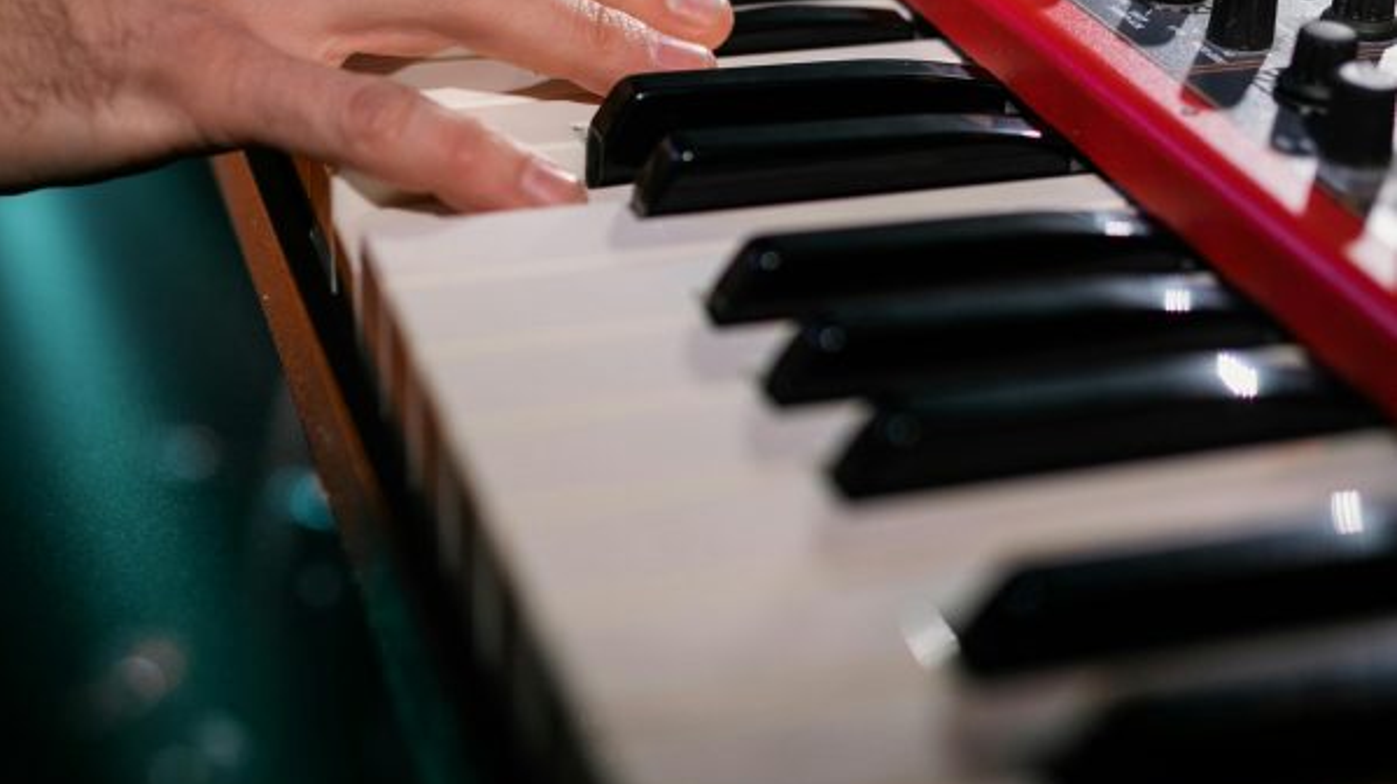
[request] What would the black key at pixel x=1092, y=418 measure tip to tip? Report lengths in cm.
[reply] 8.5 centimetres
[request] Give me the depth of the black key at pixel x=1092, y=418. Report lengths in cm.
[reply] 46.8 centimetres
